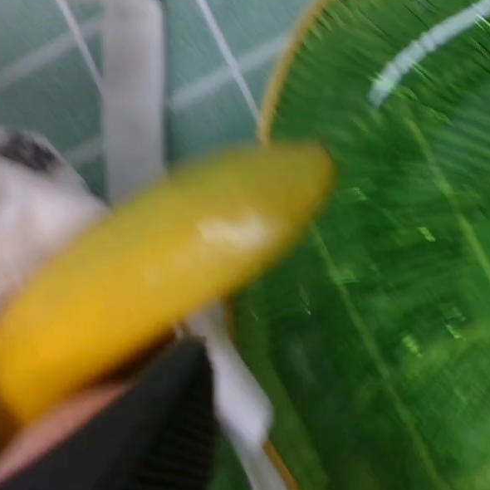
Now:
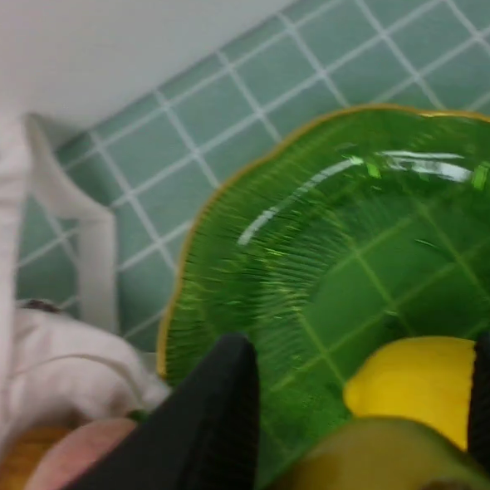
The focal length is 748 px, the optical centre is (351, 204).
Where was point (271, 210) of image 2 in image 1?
[434, 34]
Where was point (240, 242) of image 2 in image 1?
[375, 89]
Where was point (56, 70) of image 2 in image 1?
out of view
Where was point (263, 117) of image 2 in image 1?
out of view
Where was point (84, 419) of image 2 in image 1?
hidden
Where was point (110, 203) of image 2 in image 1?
out of view
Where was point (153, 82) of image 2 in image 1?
out of view
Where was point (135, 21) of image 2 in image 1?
out of view
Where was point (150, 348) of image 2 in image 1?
hidden
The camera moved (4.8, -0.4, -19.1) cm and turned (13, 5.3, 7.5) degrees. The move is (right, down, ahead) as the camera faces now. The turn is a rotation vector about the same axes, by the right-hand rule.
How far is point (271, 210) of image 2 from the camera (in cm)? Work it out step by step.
Match in image 1: (434, 34)
Lens distortion: small
Corrected for the turn = (434, 34) rotated by (-13, -5.3, -7.5) degrees = (352, 202)
Disparity in x = 352 − 271 = 81 px
Pixels from centre = 352 − 351 = 1 px
Depth = (focal length × move right − pixels from centre × move ahead) / disparity = (748 × 4.8 − 1 × (-19.1)) / 81 = (3590.4 − (-19.1)) / 81 = 3609.5 / 81 = 44.6 cm
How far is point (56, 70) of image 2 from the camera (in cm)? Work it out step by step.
Match in image 1: out of view, so can't triangulate
Estimated depth ≈ 42.2 cm
